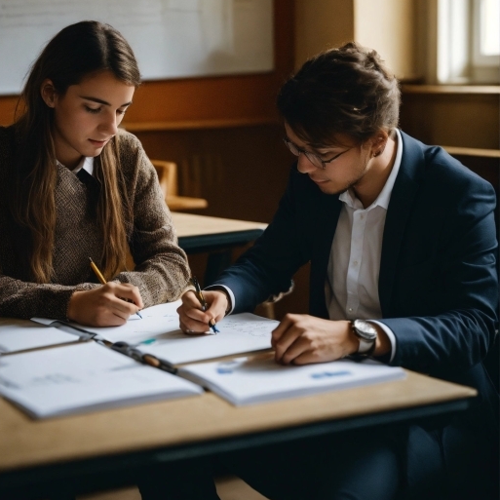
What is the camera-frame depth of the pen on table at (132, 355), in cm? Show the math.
Opposite edges: (94, 337), (177, 373)
Physical span across the line of sight ≈ 14.3 cm
Apparent span = √((177 − 94)² + (373 − 337)²) = 90 px
Focal length ≈ 940 px
Distance from the camera = focal length × physical span / apparent span = 940 × 14.3 / 90 = 149.4 cm
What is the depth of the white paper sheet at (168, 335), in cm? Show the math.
Opposite edges: (83, 329), (277, 323)
Physical span across the line of sight ≈ 33.7 cm
Apparent span = √((277 − 83)² + (329 − 323)²) = 194 px
Distance from the camera = focal length × physical span / apparent span = 940 × 33.7 / 194 = 163.3 cm
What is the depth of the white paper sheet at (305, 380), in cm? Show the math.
Opposite edges: (179, 374), (405, 374)
Physical span across the line of sight ≈ 32.6 cm
Apparent span = 405 − 179 = 226 px
Distance from the camera = focal length × physical span / apparent span = 940 × 32.6 / 226 = 135.6 cm
